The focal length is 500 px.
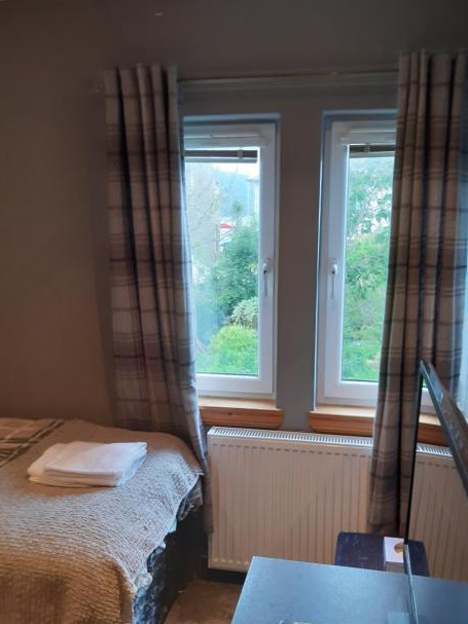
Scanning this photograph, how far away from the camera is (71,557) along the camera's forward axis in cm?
135

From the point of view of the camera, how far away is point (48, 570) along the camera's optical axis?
1335 mm

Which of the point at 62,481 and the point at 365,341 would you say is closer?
the point at 62,481

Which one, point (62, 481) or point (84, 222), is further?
point (84, 222)

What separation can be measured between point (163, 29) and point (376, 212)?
1090mm

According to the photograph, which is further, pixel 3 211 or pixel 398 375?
pixel 3 211

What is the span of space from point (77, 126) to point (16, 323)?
0.91 meters

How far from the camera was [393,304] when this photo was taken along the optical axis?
5.82 feet

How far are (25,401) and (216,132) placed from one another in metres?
1.50

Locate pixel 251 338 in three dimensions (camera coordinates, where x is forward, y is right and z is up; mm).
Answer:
(2183, 78, -118)

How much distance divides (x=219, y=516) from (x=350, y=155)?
5.17 feet

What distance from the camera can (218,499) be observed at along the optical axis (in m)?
2.07

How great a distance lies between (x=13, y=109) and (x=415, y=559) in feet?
7.31

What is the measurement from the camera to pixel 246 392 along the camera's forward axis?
86.5 inches

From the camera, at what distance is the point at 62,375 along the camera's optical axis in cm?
230

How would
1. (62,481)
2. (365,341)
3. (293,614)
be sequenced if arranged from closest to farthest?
(293,614)
(62,481)
(365,341)

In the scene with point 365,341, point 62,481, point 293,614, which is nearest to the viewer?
point 293,614

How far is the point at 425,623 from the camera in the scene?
83 centimetres

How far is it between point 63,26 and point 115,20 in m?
0.23

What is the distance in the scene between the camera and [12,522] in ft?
4.84

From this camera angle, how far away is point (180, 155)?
1.92 metres

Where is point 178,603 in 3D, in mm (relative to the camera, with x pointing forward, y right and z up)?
(2072, -234, -1233)

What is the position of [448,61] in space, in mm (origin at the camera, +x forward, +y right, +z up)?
(1665, 714, 832)
